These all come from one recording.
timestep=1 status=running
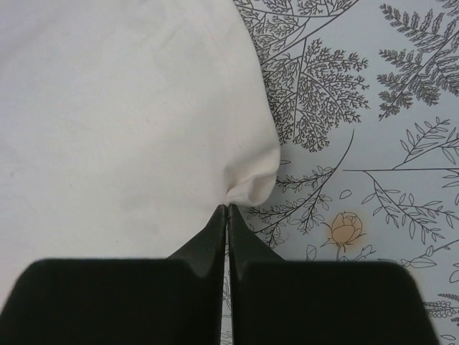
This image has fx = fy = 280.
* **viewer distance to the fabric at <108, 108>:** 0.188 metres
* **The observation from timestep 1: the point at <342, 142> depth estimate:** 0.151 metres
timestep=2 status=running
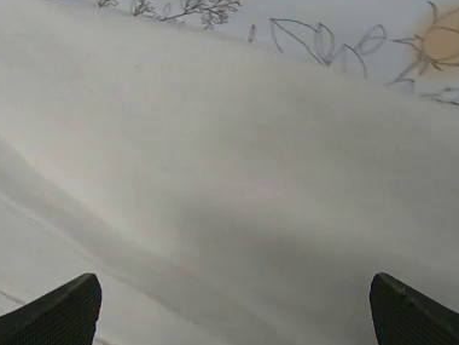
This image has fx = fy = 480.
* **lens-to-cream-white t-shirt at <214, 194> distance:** 0.188 metres
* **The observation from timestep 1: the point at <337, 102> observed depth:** 0.149 metres
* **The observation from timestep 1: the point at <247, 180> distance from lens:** 0.165 metres
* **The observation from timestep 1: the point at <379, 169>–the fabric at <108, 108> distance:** 0.171 metres
